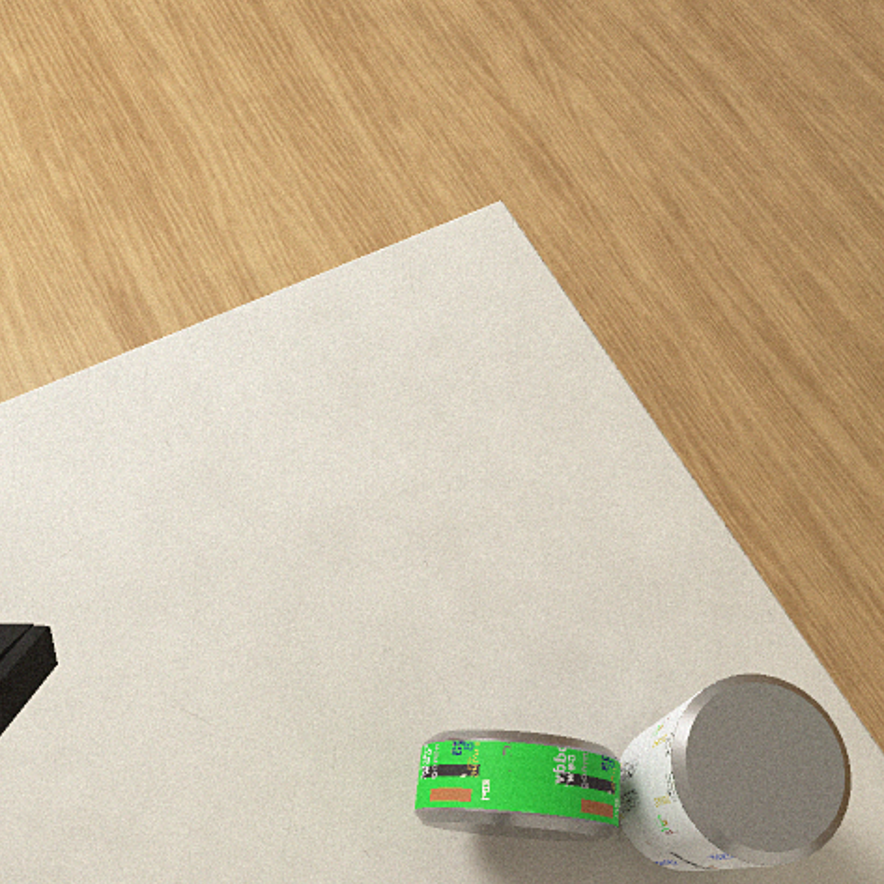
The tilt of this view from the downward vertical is 25 deg.
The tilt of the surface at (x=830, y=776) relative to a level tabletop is 0 deg.
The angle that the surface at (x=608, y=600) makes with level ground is 0 deg.
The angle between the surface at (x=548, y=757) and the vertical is 80 deg.
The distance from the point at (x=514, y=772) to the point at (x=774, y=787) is 3.8 inches.
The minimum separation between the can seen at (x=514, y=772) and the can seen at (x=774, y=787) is 0.2 inches.
